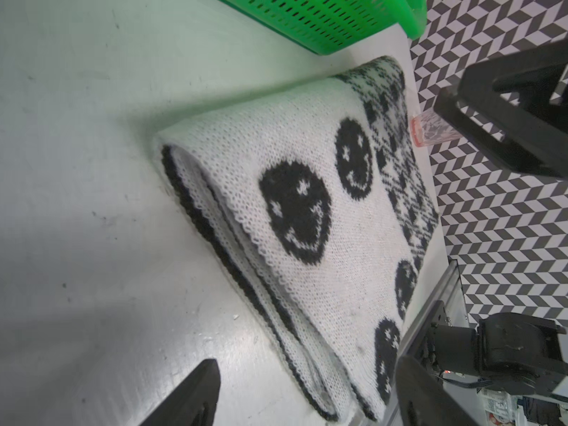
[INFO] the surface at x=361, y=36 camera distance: 23.6 centimeters
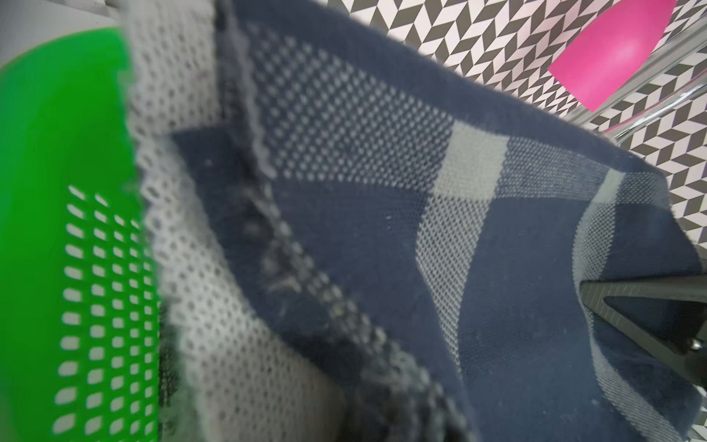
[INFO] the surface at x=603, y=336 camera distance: 17.4 centimeters
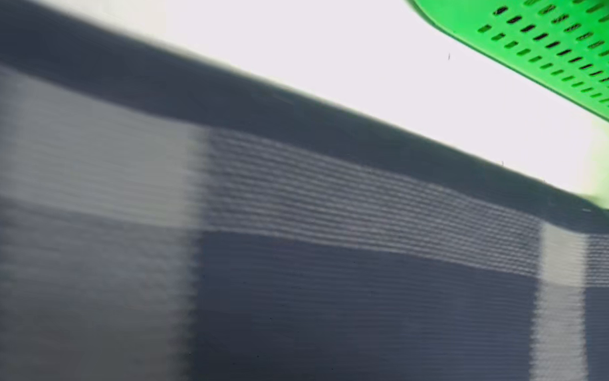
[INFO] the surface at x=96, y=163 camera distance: 12.8 centimeters
